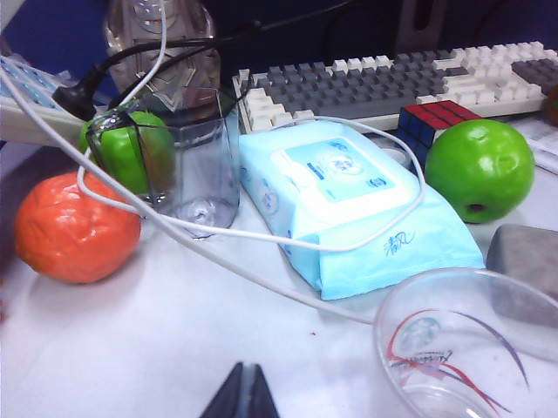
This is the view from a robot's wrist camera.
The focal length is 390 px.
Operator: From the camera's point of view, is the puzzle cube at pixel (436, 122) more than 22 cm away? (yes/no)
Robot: yes
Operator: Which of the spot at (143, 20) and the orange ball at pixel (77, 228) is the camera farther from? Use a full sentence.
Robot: Of the two, the spot at (143, 20) and the orange ball at pixel (77, 228), the farther is the spot at (143, 20).
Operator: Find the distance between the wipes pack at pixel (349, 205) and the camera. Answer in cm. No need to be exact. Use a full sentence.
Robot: From the lens, the wipes pack at pixel (349, 205) is about 29 cm away.
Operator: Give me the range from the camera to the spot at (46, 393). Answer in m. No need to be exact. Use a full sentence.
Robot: The spot at (46, 393) lies at roughly 0.22 m from the camera.
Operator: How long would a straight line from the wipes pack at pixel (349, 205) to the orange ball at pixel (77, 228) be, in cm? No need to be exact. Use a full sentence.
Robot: distance from the wipes pack at pixel (349, 205) to the orange ball at pixel (77, 228) is roughly 18 cm
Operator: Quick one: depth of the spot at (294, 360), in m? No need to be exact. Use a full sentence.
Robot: The spot at (294, 360) is at a depth of 0.24 m.
